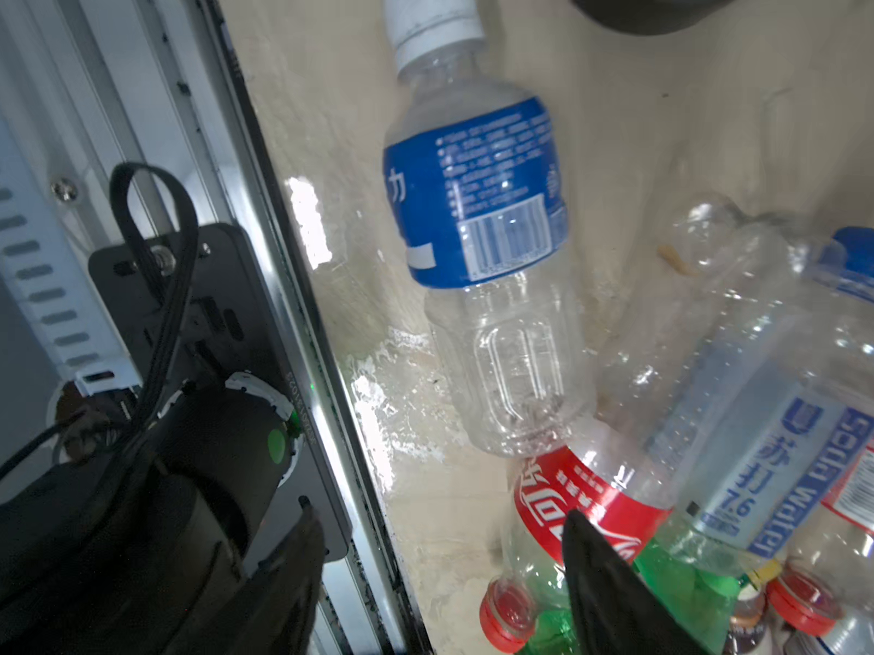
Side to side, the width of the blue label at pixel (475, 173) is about 2.2 inches.
